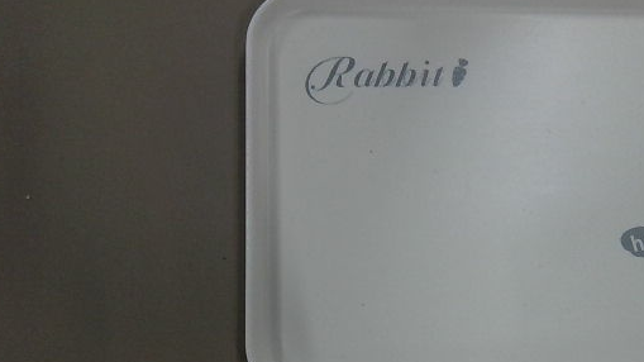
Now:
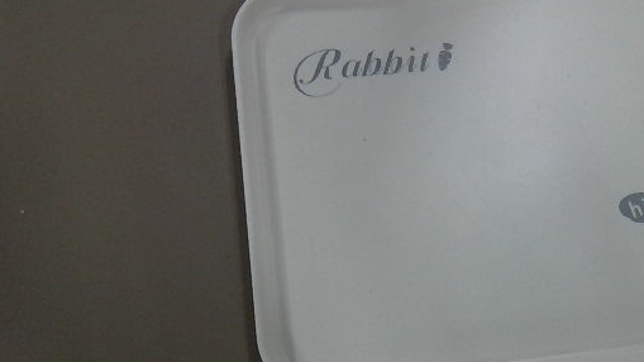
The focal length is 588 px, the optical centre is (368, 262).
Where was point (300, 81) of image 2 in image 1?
[312, 87]
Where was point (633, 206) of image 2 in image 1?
[635, 240]
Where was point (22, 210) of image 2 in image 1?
[26, 195]
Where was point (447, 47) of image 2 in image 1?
[462, 63]
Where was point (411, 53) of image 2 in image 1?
[426, 67]
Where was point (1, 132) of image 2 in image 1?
[13, 115]
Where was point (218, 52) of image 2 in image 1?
[232, 51]
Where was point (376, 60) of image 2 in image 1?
[389, 71]
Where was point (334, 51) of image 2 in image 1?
[349, 59]
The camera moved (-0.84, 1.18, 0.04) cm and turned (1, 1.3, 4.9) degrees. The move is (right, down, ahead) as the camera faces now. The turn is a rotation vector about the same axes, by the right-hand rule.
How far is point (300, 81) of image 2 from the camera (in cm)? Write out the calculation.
In image 1: (312, 87)
Lens distortion: small
Without the rotation = (312, 87) rotated by (-1, -1.3, -4.9) degrees = (285, 104)
Parallax in y = 104 - 81 = 23 px
Pixels from centre = 104 - 262 = -158 px
Depth = (focal length * move down - pixels from centre * move ahead) / parallax = (588 * 1.18 - (-158) * 0.04) / 23 = (693.84 - (-6.32)) / 23 = 700.16 / 23 = 30.4 cm
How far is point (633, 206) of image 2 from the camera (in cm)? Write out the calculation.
In image 1: (635, 240)
Lens distortion: small
Without the rotation = (635, 240) rotated by (-1, -1.3, -4.9) degrees = (616, 229)
Parallax in y = 229 - 206 = 23 px
Pixels from centre = 229 - 262 = -33 px
Depth = (focal length * move down - pixels from centre * move ahead) / parallax = (588 * 1.18 - (-33) * 0.04) / 23 = (693.84 - (-1.32)) / 23 = 695.16 / 23 = 30.2 cm
